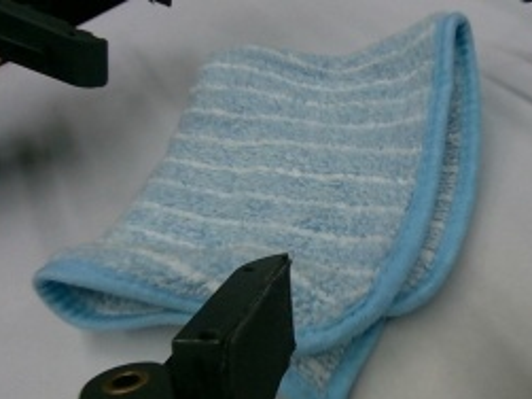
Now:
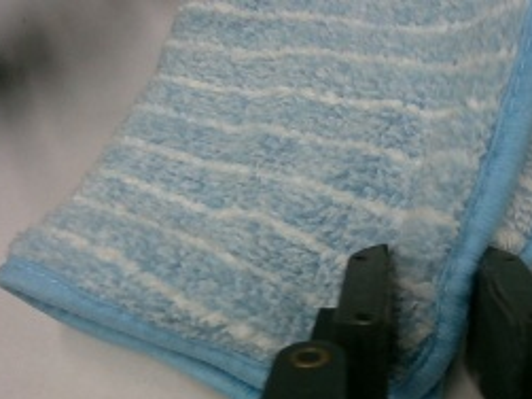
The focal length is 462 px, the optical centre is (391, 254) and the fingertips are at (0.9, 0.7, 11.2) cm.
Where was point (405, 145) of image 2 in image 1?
[347, 199]
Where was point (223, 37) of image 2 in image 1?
[218, 131]
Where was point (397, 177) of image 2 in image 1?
[342, 218]
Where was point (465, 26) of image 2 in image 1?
[386, 125]
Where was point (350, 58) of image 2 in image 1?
[309, 146]
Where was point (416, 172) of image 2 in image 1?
[356, 215]
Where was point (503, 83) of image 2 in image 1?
[416, 167]
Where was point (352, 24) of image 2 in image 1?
[310, 124]
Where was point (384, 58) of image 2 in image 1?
[332, 146]
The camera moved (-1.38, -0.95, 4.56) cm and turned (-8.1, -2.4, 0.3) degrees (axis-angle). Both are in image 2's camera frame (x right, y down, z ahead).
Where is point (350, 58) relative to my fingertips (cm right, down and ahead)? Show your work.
In image 1: (309, 146)
Lens distortion: small
Without the rotation = (309, 146) rotated by (8.1, 2.4, -0.3) degrees = (325, 76)
Parallax in x = 325 - 350 = -25 px
Pixels from centre = 325 - 391 = -66 px
Depth = (focal length * move right - pixels from centre * move ahead) / parallax = (462 * (-1.38) - (-66) * 4.56) / (-25) = (-637.56 - (-300.96)) / (-25) = -336.6 / (-25) = 13.5 cm
Right of the camera = (x - centre x) * depth / focal length = (350 - 391) * 13.5 / 462 = -1.2 cm
Down from the camera = (y - centre y) * depth / focal length = (58 - 254) * 13.5 / 462 = -5.7 cm
Offset = (right, down, depth) - fingertips = (-1.2, -5.7, 13.5) - (0.9, 0.7, 11.2) = (-2.1, -6.4, 2.3) cm
Between the fingers? no
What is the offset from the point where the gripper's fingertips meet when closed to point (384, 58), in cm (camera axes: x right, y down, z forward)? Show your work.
In image 1: (332, 146)
Lens distortion: small
Without the rotation = (332, 146) rotated by (8.1, 2.4, -0.3) degrees = (349, 75)
Parallax in x = 349 - 384 = -35 px
Pixels from centre = 349 - 391 = -42 px
Depth = (focal length * move right - pixels from centre * move ahead) / parallax = (462 * (-1.38) - (-42) * 4.56) / (-35) = (-637.56 - (-191.52)) / (-35) = -446.04 / (-35) = 12.7 cm
Right of the camera = (x - centre x) * depth / focal length = (384 - 391) * 12.7 / 462 = -0.2 cm
Down from the camera = (y - centre y) * depth / focal length = (58 - 254) * 12.7 / 462 = -5.4 cm
Offset = (right, down, depth) - fingertips = (-0.2, -5.4, 12.7) - (0.9, 0.7, 11.2) = (-1.1, -6.1, 1.5) cm
Between the fingers? no
